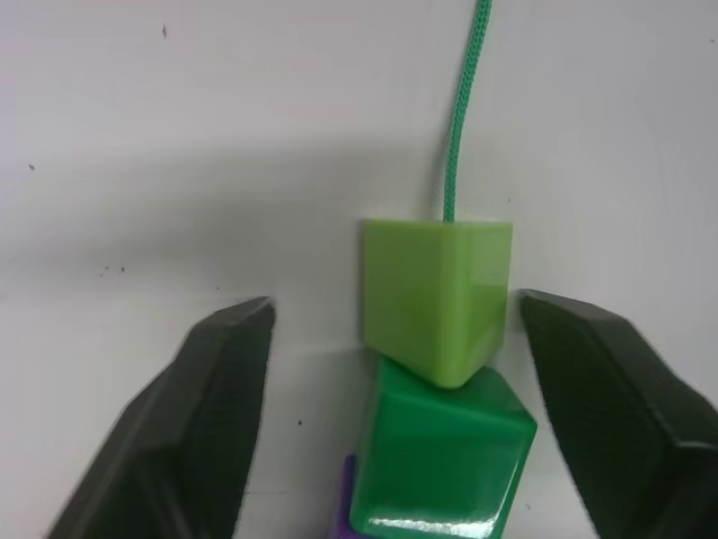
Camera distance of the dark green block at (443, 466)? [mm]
82

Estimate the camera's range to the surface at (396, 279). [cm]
8.9

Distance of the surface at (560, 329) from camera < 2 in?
no

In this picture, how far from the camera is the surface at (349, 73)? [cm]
10.2

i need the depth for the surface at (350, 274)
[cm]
10.9

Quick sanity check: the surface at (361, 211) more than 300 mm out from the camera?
no

